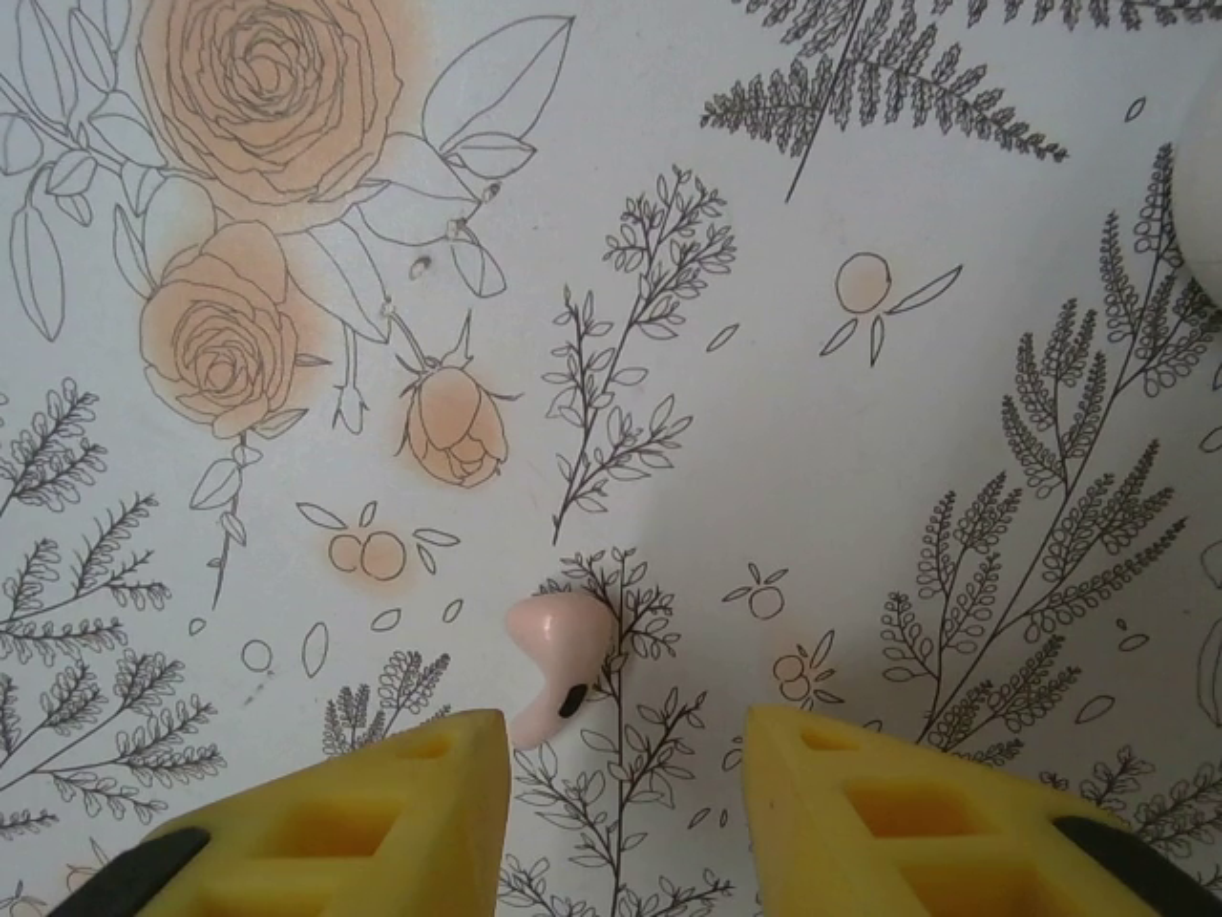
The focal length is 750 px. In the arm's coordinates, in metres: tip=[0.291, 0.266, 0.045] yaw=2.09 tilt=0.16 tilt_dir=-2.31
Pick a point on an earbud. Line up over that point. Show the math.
Earbud: pixel (556, 660)
Where the gripper would land: (632, 616)
Error right in the image ≈ -0.012 m
Error up in the image ≈ -0.003 m
Image right, in the arm's axes = (cos(yaw), sin(yaw)) = (cos(2.09), sin(2.09)) = (-0.496, 0.868)
Image up, in the arm's axes = (-sin(yaw), cos(yaw)) = (-0.868, -0.496)
Move = error right · image right + error up · image up = -0.012 · (-0.496, 0.868) + (-0.003) · (-0.868, -0.496) = (0.009, -0.009) m
Goal = tip + move = (0.291, 0.266) + (0.009, -0.009) = (0.300, 0.257) m
Distance to move = √(0.009² + (-0.009)²) = 0.013 m
Already lined up (within 0.02 m)? 0.013 < 0.02, so yes
